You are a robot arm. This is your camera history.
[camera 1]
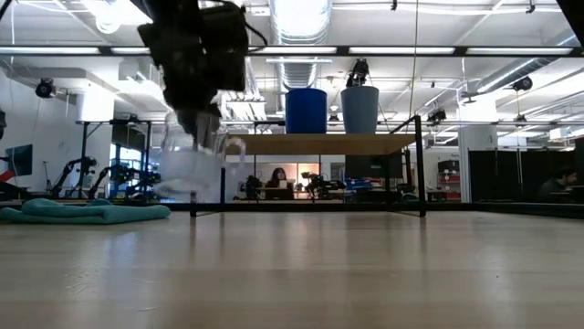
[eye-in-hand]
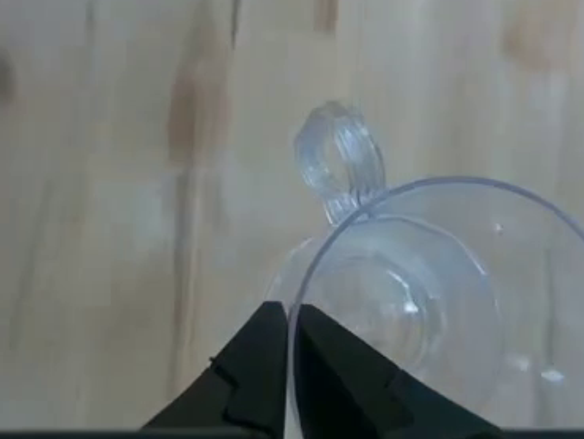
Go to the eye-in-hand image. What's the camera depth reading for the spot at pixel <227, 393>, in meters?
Approx. 0.065 m.
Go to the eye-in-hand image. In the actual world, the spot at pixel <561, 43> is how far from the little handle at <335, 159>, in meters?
Approx. 0.146 m.
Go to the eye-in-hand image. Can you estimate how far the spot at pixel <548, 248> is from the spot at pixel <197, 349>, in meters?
Approx. 0.187 m.
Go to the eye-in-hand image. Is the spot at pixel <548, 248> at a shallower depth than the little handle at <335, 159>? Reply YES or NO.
NO.
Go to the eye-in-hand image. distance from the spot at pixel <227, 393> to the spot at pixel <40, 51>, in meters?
Approx. 0.169 m.
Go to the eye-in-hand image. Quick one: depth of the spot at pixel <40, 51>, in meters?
Approx. 0.183 m.
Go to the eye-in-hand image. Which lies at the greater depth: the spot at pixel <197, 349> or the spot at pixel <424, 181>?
The spot at pixel <424, 181>.
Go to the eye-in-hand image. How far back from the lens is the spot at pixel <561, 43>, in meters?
Approx. 0.281 m.
